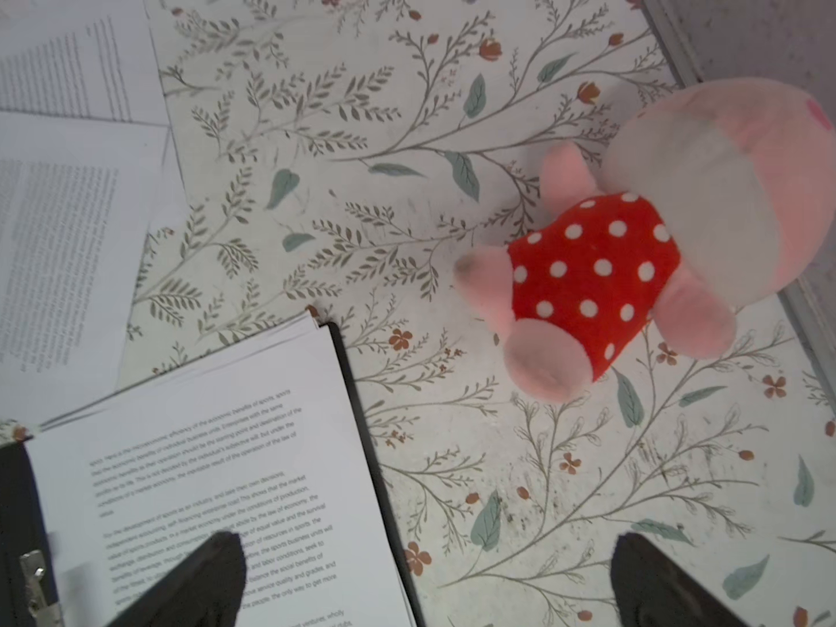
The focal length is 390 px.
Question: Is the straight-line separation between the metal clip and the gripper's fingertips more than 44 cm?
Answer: nope

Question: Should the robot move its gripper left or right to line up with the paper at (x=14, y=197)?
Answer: left

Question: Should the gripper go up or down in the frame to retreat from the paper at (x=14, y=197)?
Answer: down

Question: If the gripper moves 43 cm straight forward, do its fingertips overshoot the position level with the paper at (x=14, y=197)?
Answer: yep

